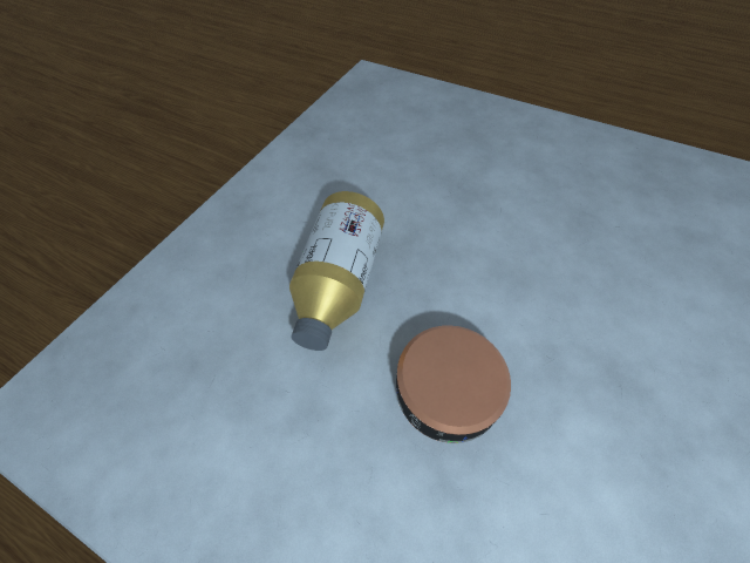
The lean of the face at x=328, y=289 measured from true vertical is 52°.
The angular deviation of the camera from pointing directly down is 35°.
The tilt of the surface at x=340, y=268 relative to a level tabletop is 24°.
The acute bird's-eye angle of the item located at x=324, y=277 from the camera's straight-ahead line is 13°.
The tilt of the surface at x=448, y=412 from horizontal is 0°.
